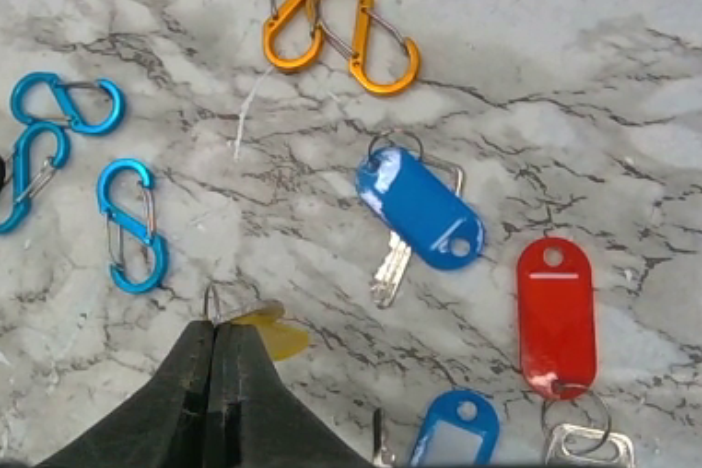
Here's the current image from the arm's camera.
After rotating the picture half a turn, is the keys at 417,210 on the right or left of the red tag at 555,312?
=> Right.
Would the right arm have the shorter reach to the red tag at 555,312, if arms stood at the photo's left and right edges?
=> Yes.
